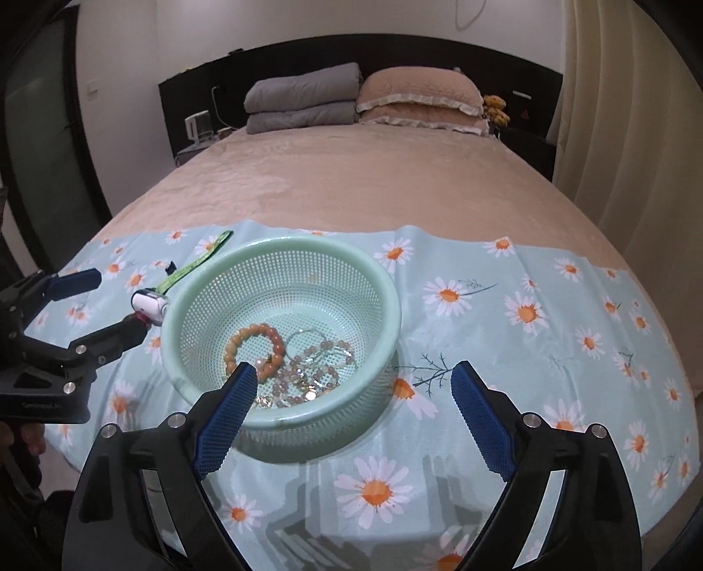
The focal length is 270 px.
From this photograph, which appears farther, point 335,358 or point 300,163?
point 300,163

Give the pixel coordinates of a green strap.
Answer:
(198, 261)

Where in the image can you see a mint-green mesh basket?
(281, 251)

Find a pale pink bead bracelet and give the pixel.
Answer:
[321,365]

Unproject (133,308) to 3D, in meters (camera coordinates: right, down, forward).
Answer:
(-0.313, 0.023, 0.299)

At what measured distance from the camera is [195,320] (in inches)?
9.35

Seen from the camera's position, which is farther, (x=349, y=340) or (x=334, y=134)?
(x=334, y=134)

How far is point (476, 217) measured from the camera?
448 mm

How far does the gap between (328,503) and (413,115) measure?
1478 mm

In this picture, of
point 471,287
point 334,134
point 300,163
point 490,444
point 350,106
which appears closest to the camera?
point 490,444

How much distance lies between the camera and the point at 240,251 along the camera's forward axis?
0.276 metres

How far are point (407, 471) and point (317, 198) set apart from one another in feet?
1.560

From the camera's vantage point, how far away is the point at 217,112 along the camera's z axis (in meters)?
1.497

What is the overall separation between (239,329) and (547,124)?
2.073 m

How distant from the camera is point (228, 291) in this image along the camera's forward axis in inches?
11.06

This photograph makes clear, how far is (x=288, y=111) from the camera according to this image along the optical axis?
116.8 cm

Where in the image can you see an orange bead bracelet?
[253,347]

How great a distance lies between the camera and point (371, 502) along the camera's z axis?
16.3 cm

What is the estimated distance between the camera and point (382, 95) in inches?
43.04

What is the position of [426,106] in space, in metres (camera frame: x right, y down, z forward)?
(0.388, -0.938, 1.091)

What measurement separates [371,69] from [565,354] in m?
1.741
